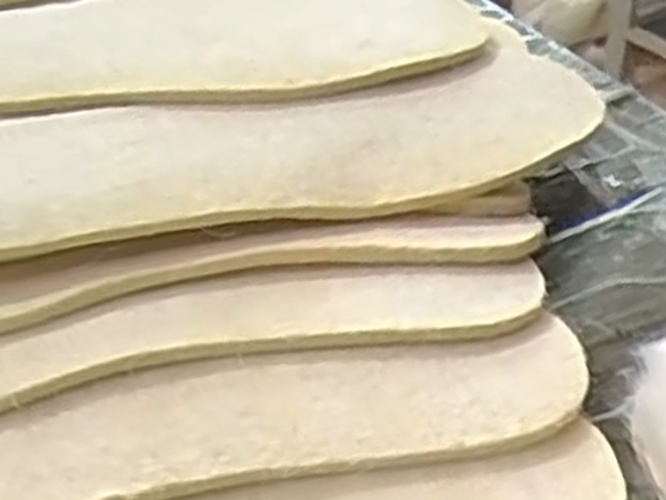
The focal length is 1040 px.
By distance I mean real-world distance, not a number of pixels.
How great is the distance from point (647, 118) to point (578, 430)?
19.5cm

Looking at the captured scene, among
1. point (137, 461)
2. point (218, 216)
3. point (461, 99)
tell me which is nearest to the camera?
point (137, 461)

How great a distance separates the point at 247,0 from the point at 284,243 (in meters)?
0.14

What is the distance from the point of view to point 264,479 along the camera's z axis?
286 millimetres

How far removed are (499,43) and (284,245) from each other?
0.15m

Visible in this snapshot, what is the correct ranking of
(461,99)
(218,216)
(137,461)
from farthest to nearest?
(461,99)
(218,216)
(137,461)

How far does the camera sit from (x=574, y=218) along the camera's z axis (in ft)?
1.30

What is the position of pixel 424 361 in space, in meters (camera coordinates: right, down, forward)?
(0.027, 0.033, 0.309)

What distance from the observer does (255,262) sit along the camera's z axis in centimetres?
33.2

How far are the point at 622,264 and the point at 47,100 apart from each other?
21.2 cm

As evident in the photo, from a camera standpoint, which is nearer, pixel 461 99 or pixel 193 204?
pixel 193 204

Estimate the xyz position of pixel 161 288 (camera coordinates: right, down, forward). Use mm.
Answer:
(-54, 12, 327)

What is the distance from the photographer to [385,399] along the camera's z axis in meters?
0.30

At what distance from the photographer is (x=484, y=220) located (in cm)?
35.3

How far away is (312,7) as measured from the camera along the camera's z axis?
0.43 m

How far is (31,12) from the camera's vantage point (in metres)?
0.42

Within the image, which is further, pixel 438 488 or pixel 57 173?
pixel 57 173

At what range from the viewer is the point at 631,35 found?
1983 mm

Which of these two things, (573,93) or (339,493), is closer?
(339,493)

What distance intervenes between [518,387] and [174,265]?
112mm

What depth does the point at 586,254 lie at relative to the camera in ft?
1.25

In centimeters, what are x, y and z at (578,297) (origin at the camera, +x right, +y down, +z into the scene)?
(8.5, 1.7, 36.0)

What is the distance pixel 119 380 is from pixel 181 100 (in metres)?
0.11
